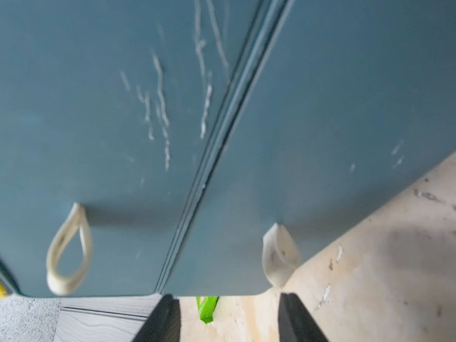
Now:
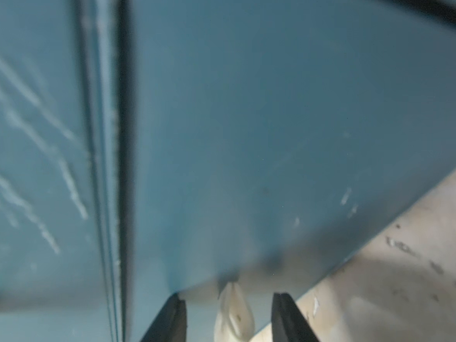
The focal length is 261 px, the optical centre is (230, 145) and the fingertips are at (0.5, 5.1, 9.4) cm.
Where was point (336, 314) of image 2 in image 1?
[361, 257]
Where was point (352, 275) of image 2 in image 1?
[379, 223]
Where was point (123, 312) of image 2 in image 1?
[182, 240]
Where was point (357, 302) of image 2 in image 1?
[382, 245]
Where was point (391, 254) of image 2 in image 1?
[418, 202]
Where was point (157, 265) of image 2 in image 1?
[229, 194]
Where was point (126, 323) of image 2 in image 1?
[179, 253]
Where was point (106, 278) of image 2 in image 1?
[188, 200]
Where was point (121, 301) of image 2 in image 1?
[187, 227]
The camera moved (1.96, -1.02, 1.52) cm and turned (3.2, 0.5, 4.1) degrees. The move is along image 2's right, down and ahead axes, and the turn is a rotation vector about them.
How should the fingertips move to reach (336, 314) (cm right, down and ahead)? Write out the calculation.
In image 1: (361, 257)
Lens distortion: small
Corrected for the turn = (361, 257) rotated by (-3.2, -0.5, -4.1) degrees = (370, 264)
Disparity in y = 264 − 314 = -50 px
Pixels from centre = 264 − 145 = 119 px
Depth = (focal length × move down − pixels from centre × move ahead) ÷ disparity = (261 × (-1.02) − 119 × 1.52) ÷ (-50) = (-266.22 − 180.88) ÷ (-50) = -447.1 ÷ (-50) = 8.9 cm
Right of the camera ≈ 3.7 cm
Down from the camera ≈ 5.4 cm
From the fingertips = (right, down, depth) − fingertips = (3.7, 5.4, 8.9) − (0.5, 5.1, 9.4) = (3.2, 0.3, -0.5) cm
Between the fingers? maybe
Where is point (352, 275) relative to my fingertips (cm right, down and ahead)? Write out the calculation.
In image 1: (379, 223)
Lens distortion: small
Corrected for the turn = (379, 223) rotated by (-3.2, -0.5, -4.1) degrees = (384, 228)
Disparity in y = 228 − 275 = -47 px
Pixels from centre = 228 − 145 = 83 px
Depth = (focal length × move down − pixels from centre × move ahead) ÷ disparity = (261 × (-1.02) − 83 × 1.52) ÷ (-47) = (-266.22 − 126.16) ÷ (-47) = -392.38 ÷ (-47) = 8.3 cm
Right of the camera ≈ 3.9 cm
Down from the camera ≈ 3.9 cm
From the fingertips = (right, down, depth) − fingertips = (3.9, 3.9, 8.3) − (0.5, 5.1, 9.4) = (3.4, -1.2, -1.1) cm
Between the fingers? maybe
